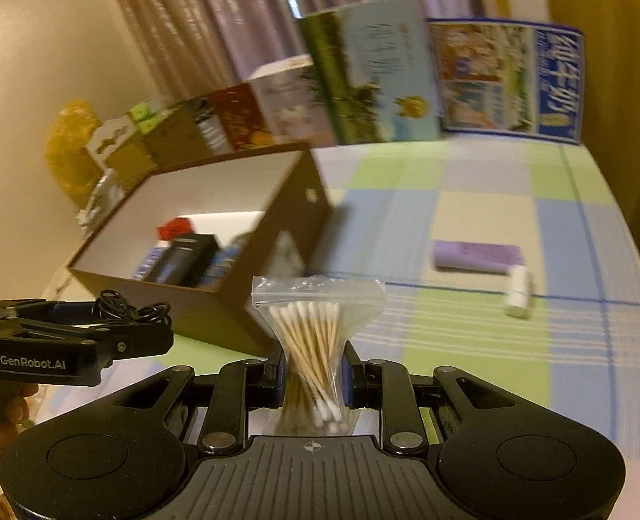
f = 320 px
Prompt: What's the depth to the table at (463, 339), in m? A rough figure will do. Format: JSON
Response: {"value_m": 0.28}

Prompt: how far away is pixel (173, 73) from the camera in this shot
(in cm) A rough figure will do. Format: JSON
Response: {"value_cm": 156}

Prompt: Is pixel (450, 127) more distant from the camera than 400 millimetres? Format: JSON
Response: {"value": true}

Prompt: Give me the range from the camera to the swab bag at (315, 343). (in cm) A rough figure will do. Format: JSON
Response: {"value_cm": 13}

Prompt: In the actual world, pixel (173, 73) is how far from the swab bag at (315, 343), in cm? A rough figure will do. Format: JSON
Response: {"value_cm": 205}

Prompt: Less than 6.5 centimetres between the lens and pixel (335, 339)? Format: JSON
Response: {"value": false}

